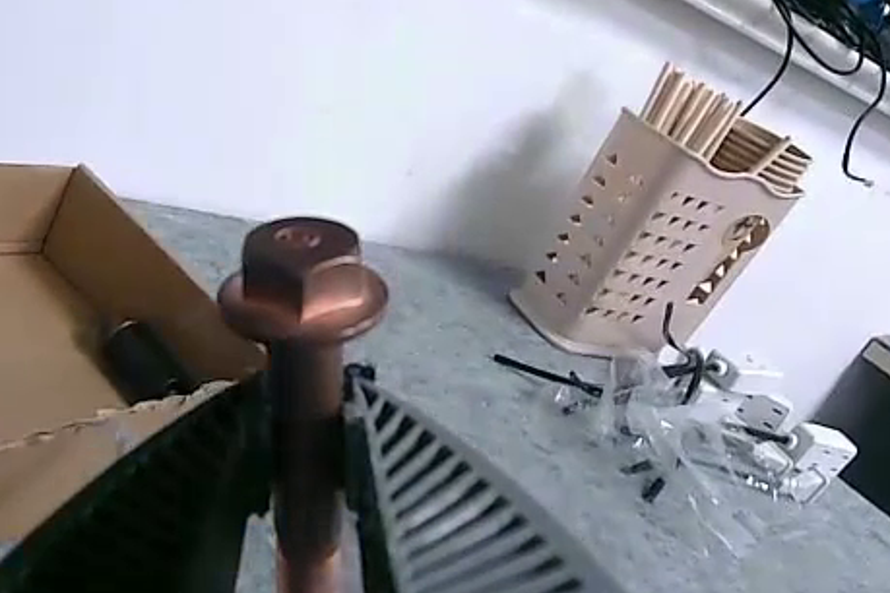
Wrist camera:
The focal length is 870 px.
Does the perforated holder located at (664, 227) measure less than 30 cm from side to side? yep
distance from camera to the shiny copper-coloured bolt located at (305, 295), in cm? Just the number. 10
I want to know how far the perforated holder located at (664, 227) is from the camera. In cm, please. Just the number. 57
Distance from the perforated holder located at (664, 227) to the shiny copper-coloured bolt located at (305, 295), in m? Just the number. 0.51
